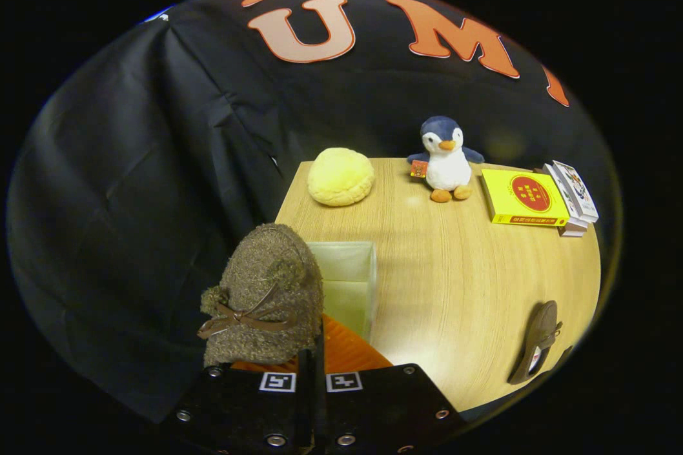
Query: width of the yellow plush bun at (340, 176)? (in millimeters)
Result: Around 155 millimeters, I'd say.
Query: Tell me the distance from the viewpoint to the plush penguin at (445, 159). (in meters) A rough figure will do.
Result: About 0.38 meters.
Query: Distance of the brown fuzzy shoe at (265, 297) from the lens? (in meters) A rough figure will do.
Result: Looks like 0.11 meters.
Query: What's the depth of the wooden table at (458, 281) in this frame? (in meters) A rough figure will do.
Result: Around 0.33 meters.
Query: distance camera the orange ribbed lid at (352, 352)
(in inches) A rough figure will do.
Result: Around 4 inches.
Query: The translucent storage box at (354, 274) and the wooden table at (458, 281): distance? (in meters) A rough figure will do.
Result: 0.22 meters or so.
